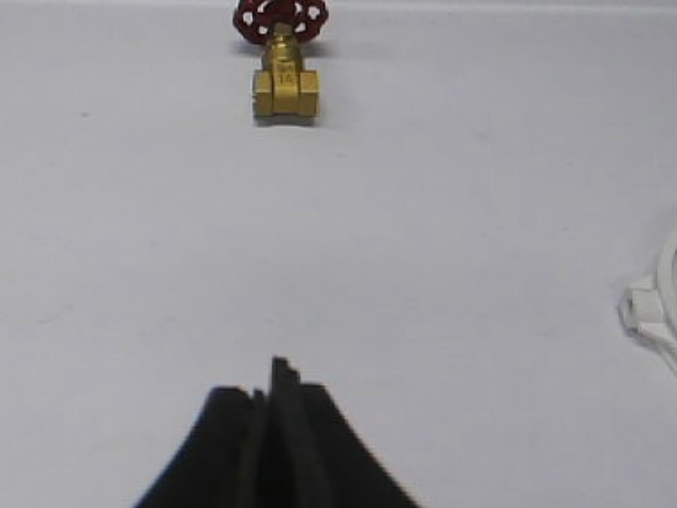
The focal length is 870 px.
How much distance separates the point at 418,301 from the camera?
0.400 metres

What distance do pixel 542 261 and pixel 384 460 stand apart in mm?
132

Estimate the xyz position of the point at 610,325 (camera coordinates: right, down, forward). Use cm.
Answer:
(12.1, 3.2, 40.3)

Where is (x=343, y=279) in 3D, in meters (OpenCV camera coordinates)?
(0.002, 0.012, 0.402)

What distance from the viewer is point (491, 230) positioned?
0.431m

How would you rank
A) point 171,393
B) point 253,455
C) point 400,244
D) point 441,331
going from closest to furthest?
point 253,455
point 171,393
point 441,331
point 400,244

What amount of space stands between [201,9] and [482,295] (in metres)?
0.249

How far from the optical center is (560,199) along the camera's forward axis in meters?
0.449

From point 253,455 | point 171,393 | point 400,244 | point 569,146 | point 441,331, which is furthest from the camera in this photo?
point 569,146

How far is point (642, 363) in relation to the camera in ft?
1.285

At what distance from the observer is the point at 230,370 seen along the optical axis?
1.199ft

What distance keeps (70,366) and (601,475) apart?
21.8cm

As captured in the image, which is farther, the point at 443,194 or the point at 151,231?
the point at 443,194

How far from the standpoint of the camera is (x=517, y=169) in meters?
0.460

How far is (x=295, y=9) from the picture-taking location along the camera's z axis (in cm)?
47.8

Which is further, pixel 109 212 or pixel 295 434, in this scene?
pixel 109 212

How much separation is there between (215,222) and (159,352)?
0.077 m

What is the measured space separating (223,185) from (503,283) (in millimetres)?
143

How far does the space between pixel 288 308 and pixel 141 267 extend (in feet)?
0.232

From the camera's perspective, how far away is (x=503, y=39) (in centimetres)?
52.7

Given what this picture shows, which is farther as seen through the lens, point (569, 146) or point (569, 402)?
point (569, 146)

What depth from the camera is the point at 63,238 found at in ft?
1.309

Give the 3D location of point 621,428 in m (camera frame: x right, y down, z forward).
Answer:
(0.115, 0.071, 0.370)
